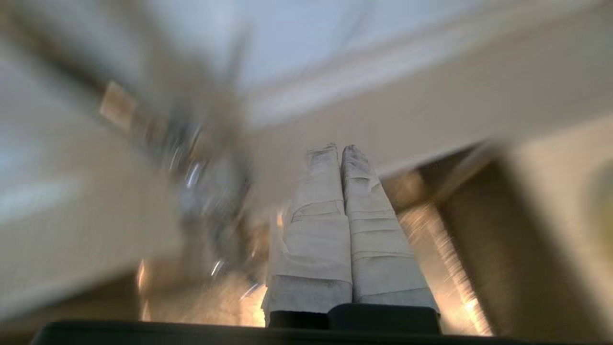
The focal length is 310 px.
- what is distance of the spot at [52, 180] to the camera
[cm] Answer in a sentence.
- The camera is separated from the spot at [52, 180] by 29.8 cm.
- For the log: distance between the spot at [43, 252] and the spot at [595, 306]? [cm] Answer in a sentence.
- The segment joining the spot at [43, 252] and the spot at [595, 306] has a length of 50.0 cm.
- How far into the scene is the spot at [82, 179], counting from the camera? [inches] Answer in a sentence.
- The spot at [82, 179] sits 12.0 in from the camera.
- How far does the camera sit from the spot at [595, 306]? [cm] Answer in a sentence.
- The distance from the camera to the spot at [595, 306] is 24.9 cm.
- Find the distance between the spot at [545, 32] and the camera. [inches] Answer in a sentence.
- Measured from the camera, the spot at [545, 32] is 12.0 in away.
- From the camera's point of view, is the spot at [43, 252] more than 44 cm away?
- No.
